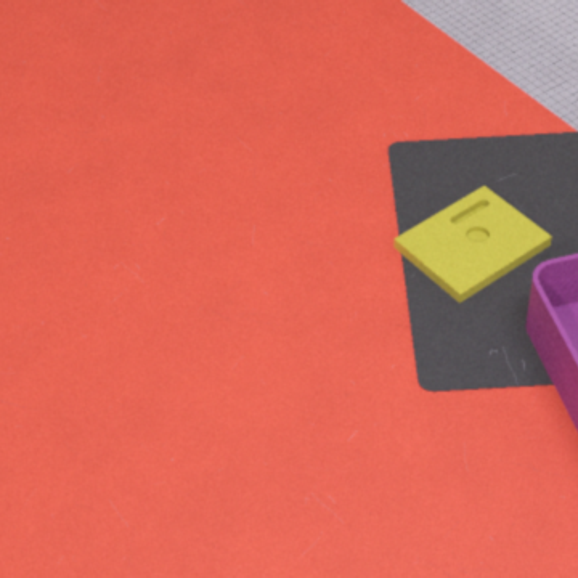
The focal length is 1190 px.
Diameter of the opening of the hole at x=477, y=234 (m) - 0.02 m
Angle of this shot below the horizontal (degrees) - 47°
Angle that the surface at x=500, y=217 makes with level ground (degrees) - 0°
